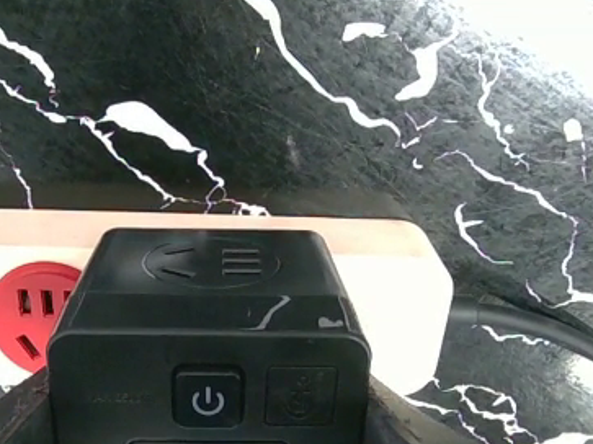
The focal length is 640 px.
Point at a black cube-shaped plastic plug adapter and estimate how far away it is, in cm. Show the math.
Pixel: (209, 353)
Opposite edges: (50, 400), (364, 403)
Size in pixels = sqrt((364 - 50)^2 + (403 - 400)^2) = 314 px
Real size ≈ 5.9 cm
Distance = focal length * real size / size in pixels = 640 * 5.9 / 314 = 12.0 cm
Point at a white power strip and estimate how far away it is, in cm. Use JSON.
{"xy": [394, 275], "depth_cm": 17.2}
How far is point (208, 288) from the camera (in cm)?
12.8
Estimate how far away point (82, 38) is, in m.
0.171
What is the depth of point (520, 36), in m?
0.170
